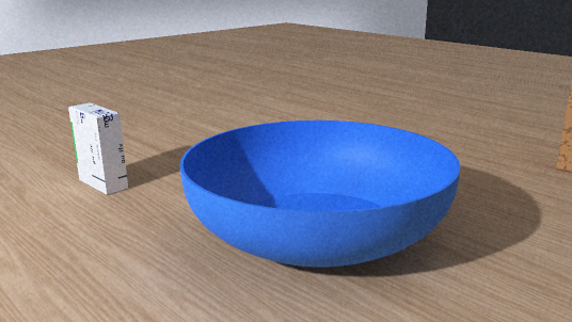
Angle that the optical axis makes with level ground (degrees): 19
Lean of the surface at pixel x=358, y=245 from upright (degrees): 21
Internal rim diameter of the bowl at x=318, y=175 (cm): 13.4
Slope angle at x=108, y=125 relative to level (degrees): 90
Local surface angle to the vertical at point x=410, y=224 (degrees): 10
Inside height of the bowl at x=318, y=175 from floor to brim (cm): 3.8
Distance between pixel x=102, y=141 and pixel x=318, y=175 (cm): 13.1
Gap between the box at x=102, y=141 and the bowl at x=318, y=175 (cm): 6.6
